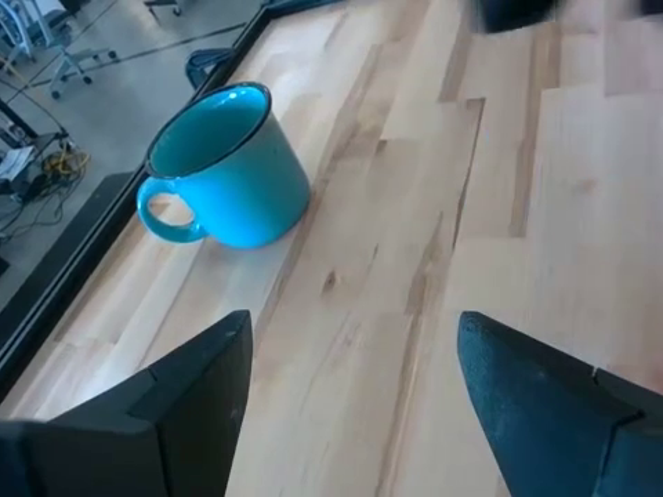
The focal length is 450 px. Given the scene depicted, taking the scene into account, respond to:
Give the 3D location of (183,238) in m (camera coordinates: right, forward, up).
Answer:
(-0.128, 0.380, 0.009)

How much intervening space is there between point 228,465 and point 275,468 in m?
0.186

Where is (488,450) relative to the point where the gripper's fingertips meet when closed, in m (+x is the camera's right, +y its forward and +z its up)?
(0.071, 0.112, -0.080)

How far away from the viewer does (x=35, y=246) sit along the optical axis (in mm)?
2337

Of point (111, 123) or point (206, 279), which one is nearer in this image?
point (206, 279)

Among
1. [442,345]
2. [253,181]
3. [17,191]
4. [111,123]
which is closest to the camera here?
[442,345]

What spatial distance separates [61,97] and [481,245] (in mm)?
4315

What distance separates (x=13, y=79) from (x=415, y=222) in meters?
4.311

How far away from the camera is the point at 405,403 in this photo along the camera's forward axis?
0.822 ft

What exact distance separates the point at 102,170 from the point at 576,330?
2.824m

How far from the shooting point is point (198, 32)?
341.2cm

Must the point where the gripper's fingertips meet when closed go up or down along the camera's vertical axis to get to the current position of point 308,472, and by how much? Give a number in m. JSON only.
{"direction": "down", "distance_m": 0.104}

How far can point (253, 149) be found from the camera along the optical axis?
31.6 cm

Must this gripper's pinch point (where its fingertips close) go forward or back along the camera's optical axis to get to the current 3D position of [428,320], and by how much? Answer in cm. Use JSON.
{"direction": "forward", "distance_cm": 16.8}

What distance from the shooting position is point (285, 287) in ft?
1.114

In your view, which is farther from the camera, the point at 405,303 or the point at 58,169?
the point at 58,169

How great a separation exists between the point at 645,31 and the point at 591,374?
1.345 feet

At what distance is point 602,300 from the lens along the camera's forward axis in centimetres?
24.7

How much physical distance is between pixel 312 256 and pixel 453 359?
0.451 ft

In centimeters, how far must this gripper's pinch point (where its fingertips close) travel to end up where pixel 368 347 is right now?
17.8

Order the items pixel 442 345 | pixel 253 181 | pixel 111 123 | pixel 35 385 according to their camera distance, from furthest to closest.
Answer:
pixel 111 123 → pixel 35 385 → pixel 253 181 → pixel 442 345

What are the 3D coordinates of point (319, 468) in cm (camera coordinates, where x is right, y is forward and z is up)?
(-0.7, 24.5, -12.2)

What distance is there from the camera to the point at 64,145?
2.928m

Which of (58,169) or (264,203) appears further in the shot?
(58,169)

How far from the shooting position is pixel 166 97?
9.567 feet

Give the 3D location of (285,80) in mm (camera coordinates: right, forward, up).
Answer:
(-58, 554, 208)

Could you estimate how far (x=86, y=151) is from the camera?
111.97 inches
